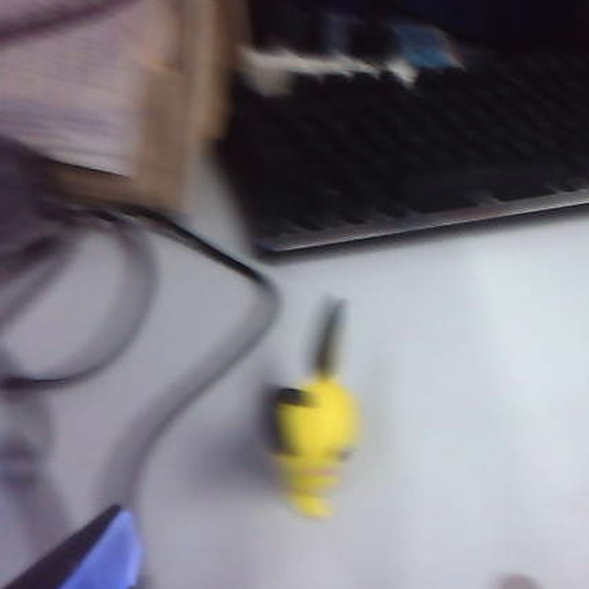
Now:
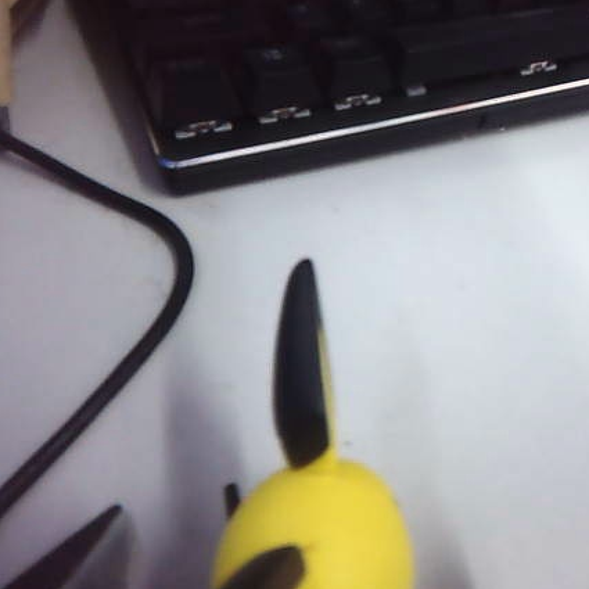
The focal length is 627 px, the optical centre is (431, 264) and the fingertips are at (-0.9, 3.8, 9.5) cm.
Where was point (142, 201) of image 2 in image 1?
[252, 268]
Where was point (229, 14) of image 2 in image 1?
[309, 168]
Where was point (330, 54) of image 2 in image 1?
[364, 192]
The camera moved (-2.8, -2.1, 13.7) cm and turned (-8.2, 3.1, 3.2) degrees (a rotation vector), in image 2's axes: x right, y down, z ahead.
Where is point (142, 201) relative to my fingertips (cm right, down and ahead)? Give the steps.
Same point in image 1: (252, 268)
Lens distortion: small
Corrected for the turn = (252, 268) rotated by (8.2, -3.1, -3.2) degrees = (211, 188)
Disparity in x = 211 − 142 = 69 px
Pixels from centre = 211 − 431 = -220 px
Depth = (focal length × move right − pixels from centre × move ahead) / disparity = (627 × (-2.8) − (-220) × 13.7) / 69 = (-1755.6 − (-3014)) / 69 = 1258.4 / 69 = 18.2 cm
Right of the camera = (x − centre x) × depth / focal length = (142 − 431) × 18.2 / 627 = -8.4 cm
Down from the camera = (y − centre y) × depth / focal length = (201 − 264) × 18.2 / 627 = -1.8 cm
Offset = (right, down, depth) − fingertips = (-8.4, -1.8, 18.2) − (-0.9, 3.8, 9.5) = (-7.5, -5.6, 8.7) cm
Between the fingers? no
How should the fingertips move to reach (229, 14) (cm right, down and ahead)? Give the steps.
Same point in image 1: (309, 168)
Lens distortion: small
Corrected for the turn = (309, 168) rotated by (8.2, -3.1, -3.2) degrees = (261, 80)
Disparity in y = 80 − 14 = 66 px
Pixels from centre = 80 − 264 = -184 px
Depth = (focal length × move down − pixels from centre × move ahead) / disparity = (627 × (-2.1) − (-184) × 13.7) / 66 = (-1316.7 − (-2520.8)) / 66 = 1204.1 / 66 = 18.2 cm
Right of the camera = (x − centre x) × depth / focal length = (229 − 431) × 18.2 / 627 = -5.9 cm
Down from the camera = (y − centre y) × depth / focal length = (14 − 264) × 18.2 / 627 = -7.3 cm
Offset = (right, down, depth) − fingertips = (-5.9, -7.3, 18.2) − (-0.9, 3.8, 9.5) = (-5.0, -11.1, 8.7) cm
Between the fingers? no
